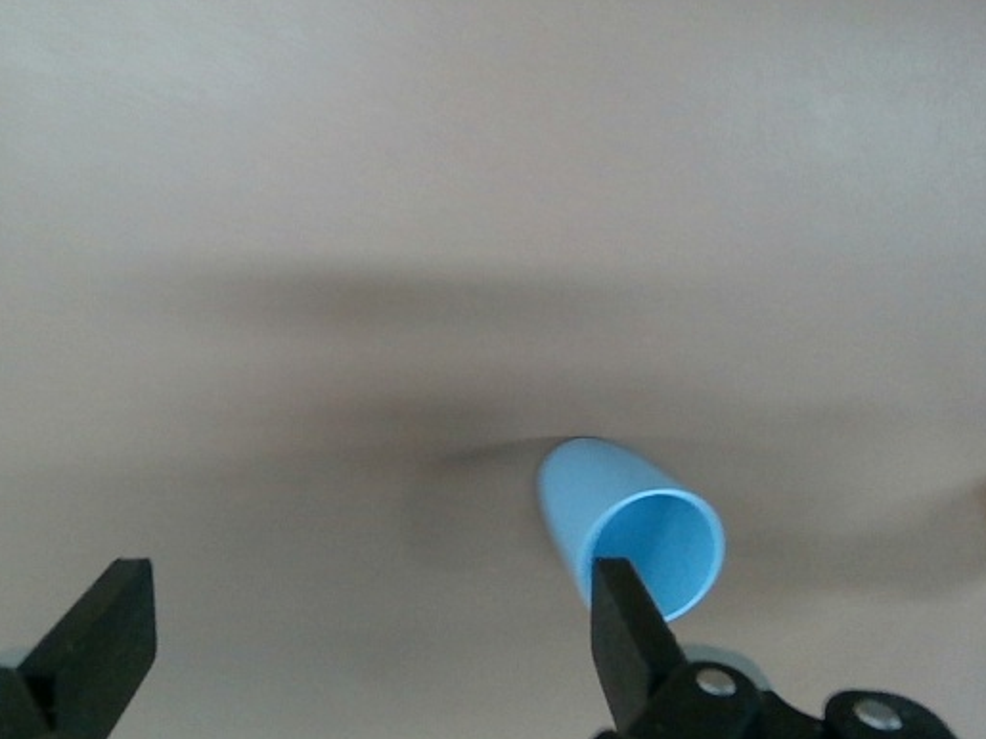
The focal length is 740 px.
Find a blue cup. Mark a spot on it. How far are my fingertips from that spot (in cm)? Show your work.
Where the fingertips would meet: pixel (374, 574), depth ≈ 16.4 cm
Blue cup: pixel (630, 537), depth ≈ 41.5 cm
Forward = object depth - fingertip depth = 41.5 - 16.4 = 25.1 cm
Right of the fingertips ≈ 12.8 cm
Down from the fingertips ≈ 7.4 cm
Total distance = √(forward² + right² + down²) = √(25.1² + 12.8² + 7.4²) = 29.1 cm
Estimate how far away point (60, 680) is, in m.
0.115
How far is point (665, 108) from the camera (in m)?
0.432
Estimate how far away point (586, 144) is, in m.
0.431
